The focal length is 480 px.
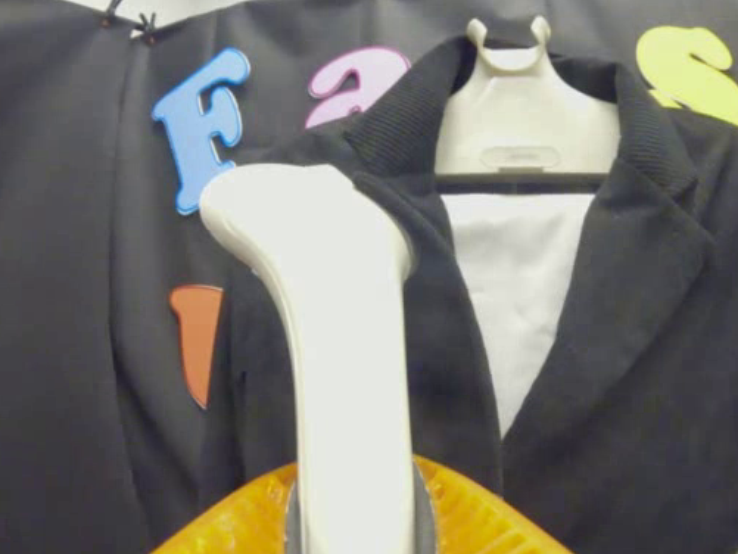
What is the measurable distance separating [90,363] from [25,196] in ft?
1.264

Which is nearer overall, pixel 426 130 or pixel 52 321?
pixel 426 130

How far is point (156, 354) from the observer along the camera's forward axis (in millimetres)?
854

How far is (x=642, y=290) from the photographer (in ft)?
0.682

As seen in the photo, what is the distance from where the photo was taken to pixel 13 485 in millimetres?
587

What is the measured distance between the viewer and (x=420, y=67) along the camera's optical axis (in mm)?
263

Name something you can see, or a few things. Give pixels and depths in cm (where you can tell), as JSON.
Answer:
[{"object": "jacket", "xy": [662, 324], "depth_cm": 20.3}, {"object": "hanger", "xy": [517, 111]}]

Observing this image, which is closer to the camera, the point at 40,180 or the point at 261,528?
the point at 261,528

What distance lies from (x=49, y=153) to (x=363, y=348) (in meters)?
0.926

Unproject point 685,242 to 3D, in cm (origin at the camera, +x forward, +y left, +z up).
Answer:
(20.7, -16.5, 2.0)

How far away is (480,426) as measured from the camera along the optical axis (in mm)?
220

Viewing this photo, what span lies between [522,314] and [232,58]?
33.92 inches

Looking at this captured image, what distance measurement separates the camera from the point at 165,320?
0.874 metres

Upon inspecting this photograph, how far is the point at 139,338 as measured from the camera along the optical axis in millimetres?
844

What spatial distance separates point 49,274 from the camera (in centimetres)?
73.4

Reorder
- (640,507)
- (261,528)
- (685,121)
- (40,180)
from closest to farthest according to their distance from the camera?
1. (261,528)
2. (640,507)
3. (685,121)
4. (40,180)

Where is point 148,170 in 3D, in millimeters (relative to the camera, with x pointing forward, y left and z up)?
(880, 454, 251)

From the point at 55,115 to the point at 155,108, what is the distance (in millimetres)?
228
